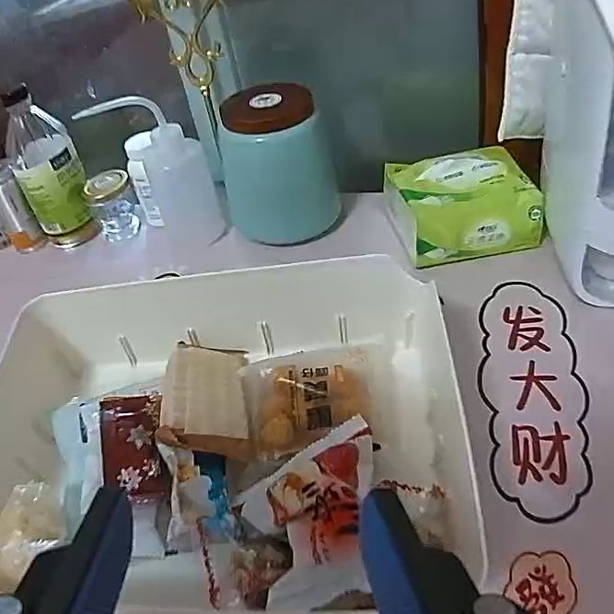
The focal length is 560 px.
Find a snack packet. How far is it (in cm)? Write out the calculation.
Position in the image: (301, 395)
Edge pixels: (249, 412), (369, 392)
Size in the image = √((369 − 249)² + (412 − 392)²) = 122 px
Real size ≈ 8.3 cm
Distance from the camera = focal length × real size ÷ size in the image = 560 × 8.3 ÷ 122 = 38.1 cm
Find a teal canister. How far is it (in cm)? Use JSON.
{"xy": [271, 137], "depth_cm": 46.6}
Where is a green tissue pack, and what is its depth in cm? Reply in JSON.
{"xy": [460, 203], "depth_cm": 45.0}
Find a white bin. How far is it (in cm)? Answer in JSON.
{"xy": [82, 341], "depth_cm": 46.8}
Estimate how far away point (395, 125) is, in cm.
56.3
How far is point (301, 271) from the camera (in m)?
0.40
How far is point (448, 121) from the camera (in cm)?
54.3
